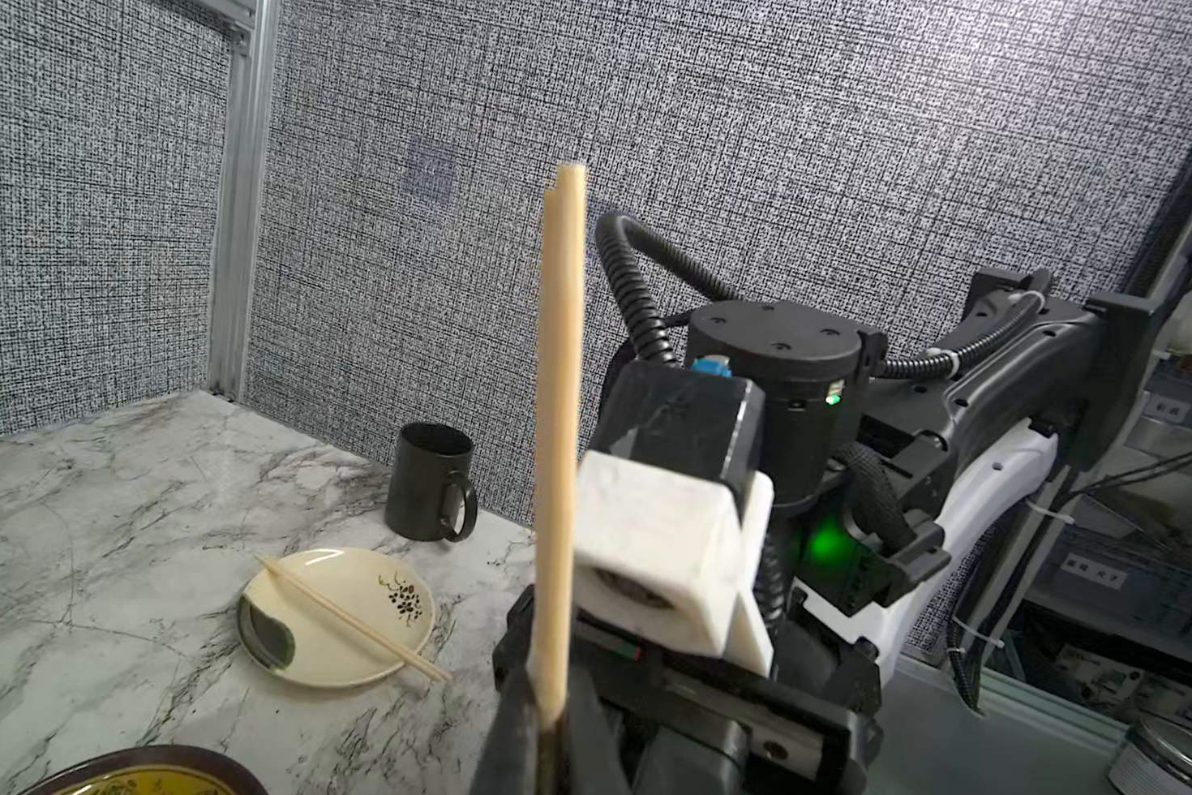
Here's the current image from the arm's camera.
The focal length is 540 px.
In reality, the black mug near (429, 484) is 9cm wide.
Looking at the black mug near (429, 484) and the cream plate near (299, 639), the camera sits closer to the cream plate.
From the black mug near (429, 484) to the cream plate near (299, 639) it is 18cm.
